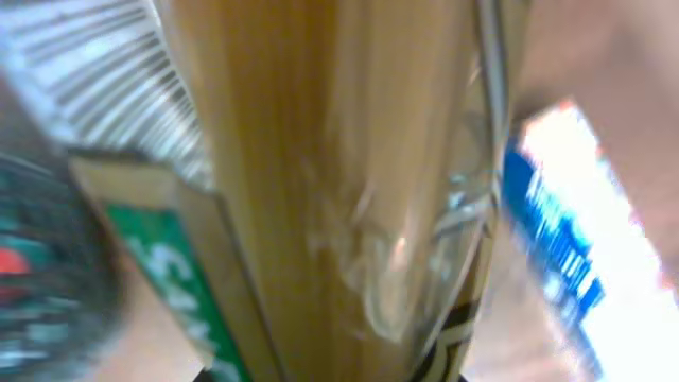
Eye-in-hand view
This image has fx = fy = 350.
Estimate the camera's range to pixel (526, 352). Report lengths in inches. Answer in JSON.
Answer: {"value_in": 13.4}
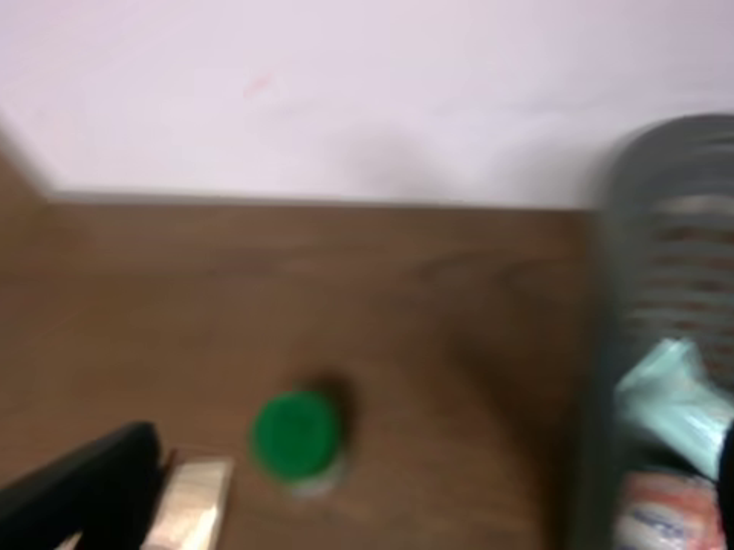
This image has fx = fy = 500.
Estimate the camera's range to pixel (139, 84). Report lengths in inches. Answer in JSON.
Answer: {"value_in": 20.7}
